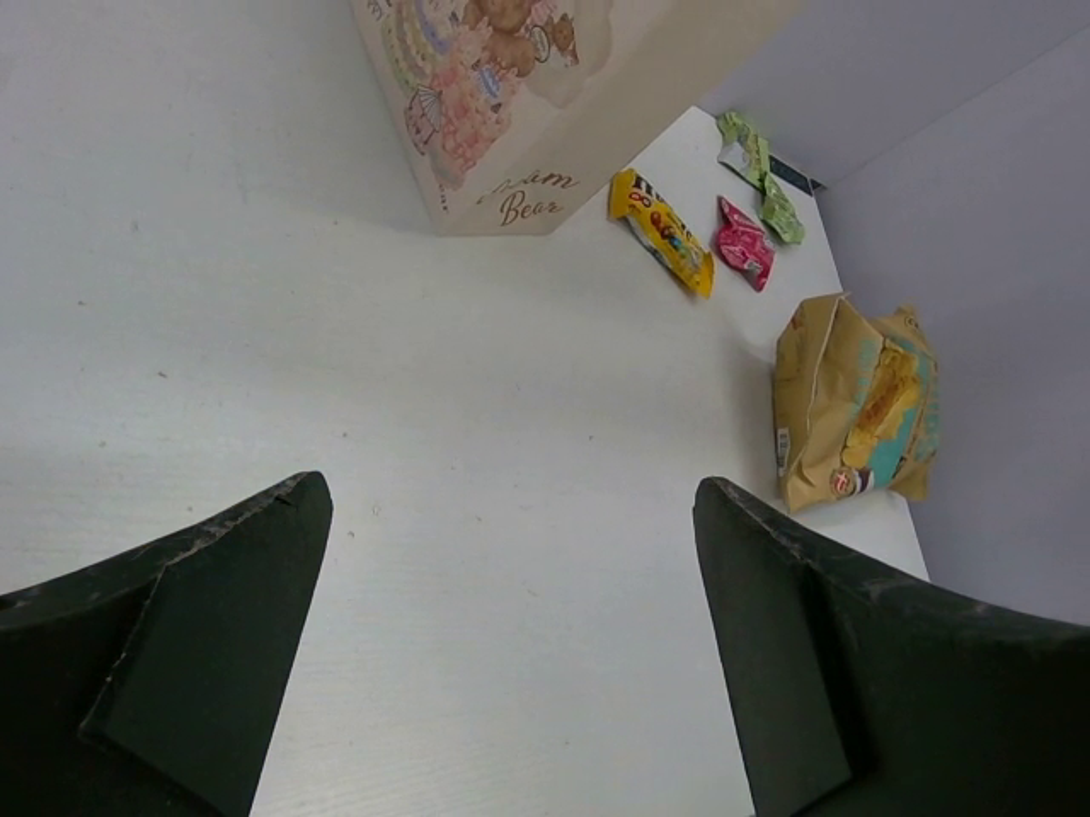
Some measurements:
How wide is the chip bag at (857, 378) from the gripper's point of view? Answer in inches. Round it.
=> about 6 in
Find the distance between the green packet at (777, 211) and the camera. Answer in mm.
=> about 779 mm
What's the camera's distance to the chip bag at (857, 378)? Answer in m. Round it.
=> about 0.56 m
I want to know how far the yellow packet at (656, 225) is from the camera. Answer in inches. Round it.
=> about 23 in
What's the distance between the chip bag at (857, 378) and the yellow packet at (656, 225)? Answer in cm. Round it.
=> about 22 cm
